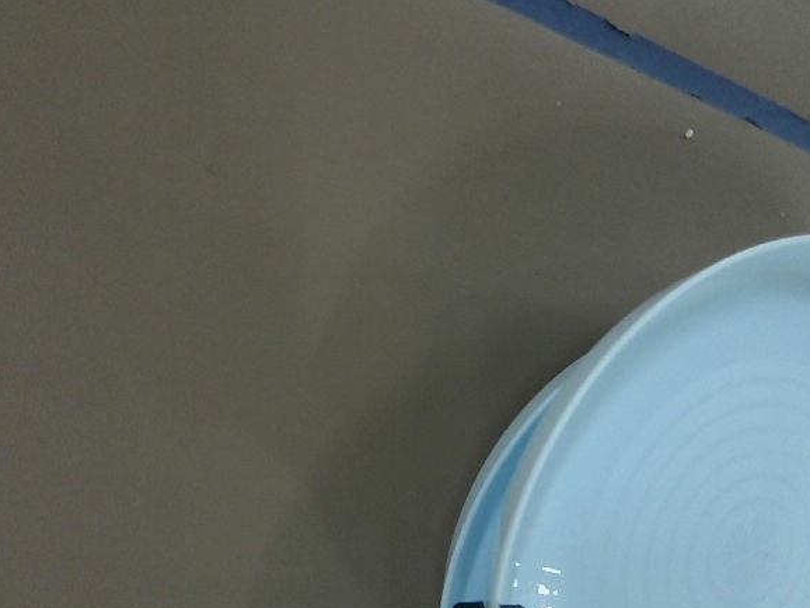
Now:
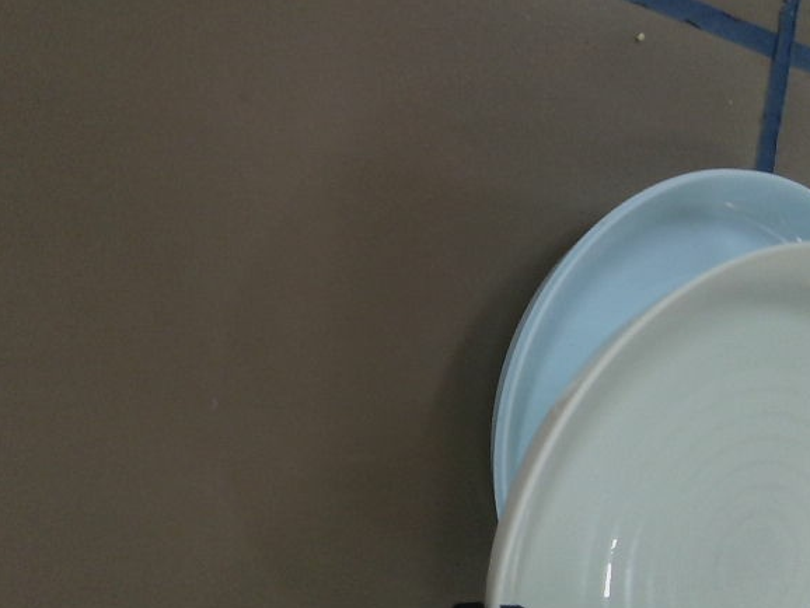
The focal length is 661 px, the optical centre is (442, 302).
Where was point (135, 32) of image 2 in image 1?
[95, 89]
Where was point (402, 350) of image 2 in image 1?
[363, 464]
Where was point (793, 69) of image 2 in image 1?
out of view
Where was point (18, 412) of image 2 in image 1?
out of view
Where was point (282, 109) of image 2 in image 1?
[257, 188]
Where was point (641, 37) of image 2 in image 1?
[689, 134]
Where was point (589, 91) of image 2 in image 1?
[619, 191]
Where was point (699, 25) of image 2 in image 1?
[760, 125]
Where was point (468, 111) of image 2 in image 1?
[475, 204]
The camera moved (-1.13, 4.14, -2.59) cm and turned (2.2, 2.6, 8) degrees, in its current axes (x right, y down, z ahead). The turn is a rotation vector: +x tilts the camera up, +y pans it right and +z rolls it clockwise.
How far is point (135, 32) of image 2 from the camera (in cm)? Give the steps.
In image 1: (95, 89)
Lens distortion: small
With the camera's turn undone = (95, 89) rotated by (-2.2, -2.6, -8) degrees = (34, 164)
Parallax in y = 164 - 32 = 132 px
Pixels from centre = 164 - 302 = -138 px
Depth = (focal length * move down - pixels from centre * move ahead) / parallax = (661 * 4.14 - (-138) * (-2.59)) / 132 = (2736.54 - 357.42) / 132 = 2379.12 / 132 = 18.0 cm
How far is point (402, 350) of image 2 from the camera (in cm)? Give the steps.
In image 1: (363, 464)
Lens distortion: small
With the camera's turn undone = (363, 464) rotated by (-2.2, -2.6, -8) degrees = (357, 504)
Parallax in y = 504 - 350 = 154 px
Pixels from centre = 504 - 302 = 202 px
Depth = (focal length * move down - pixels from centre * move ahead) / parallax = (661 * 4.14 - 202 * (-2.59)) / 154 = (2736.54 - (-523.18)) / 154 = 3259.72 / 154 = 21.2 cm
